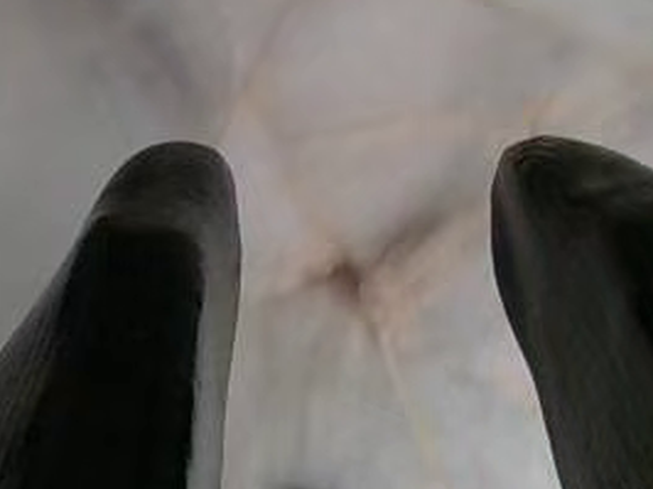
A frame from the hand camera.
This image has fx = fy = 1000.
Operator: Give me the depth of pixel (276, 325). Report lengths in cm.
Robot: approximately 67.8cm
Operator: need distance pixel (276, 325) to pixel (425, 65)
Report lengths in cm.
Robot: approximately 20.9cm
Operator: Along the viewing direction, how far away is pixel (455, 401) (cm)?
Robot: approximately 66.7cm
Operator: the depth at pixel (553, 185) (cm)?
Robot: approximately 8.7cm
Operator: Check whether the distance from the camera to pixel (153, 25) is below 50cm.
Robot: no
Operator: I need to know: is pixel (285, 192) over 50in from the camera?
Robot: no
